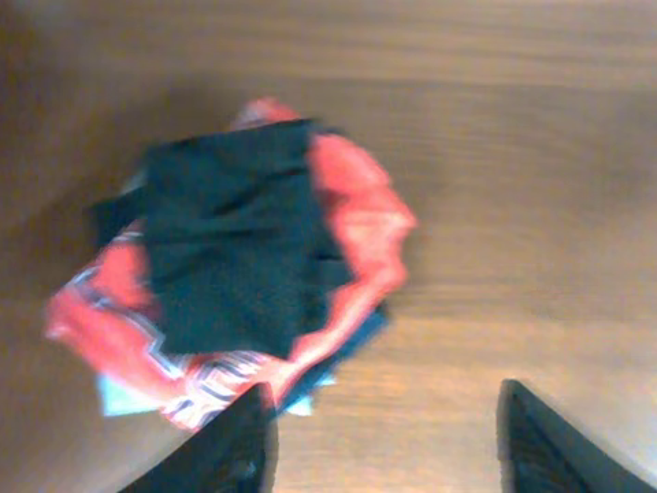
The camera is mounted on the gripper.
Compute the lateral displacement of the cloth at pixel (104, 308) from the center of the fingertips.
Left 21.0 cm.
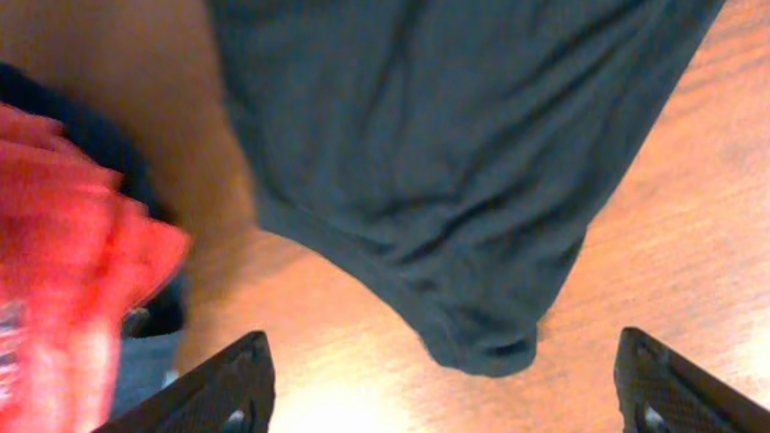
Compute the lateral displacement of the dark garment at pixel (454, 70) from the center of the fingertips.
Right 0.4 cm.
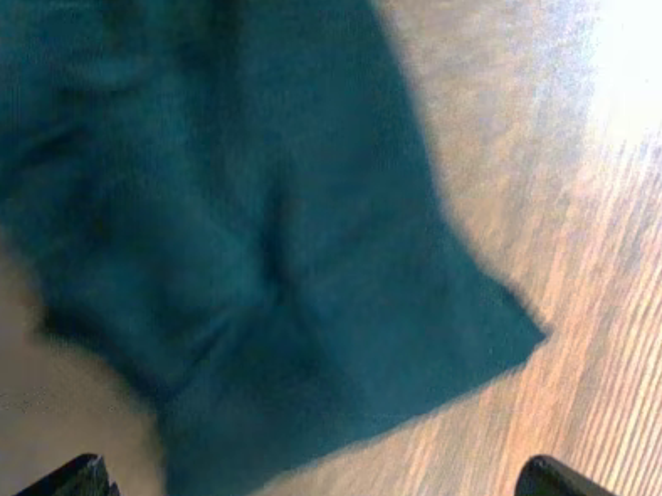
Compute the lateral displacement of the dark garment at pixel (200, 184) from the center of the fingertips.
Left 4.1 cm.
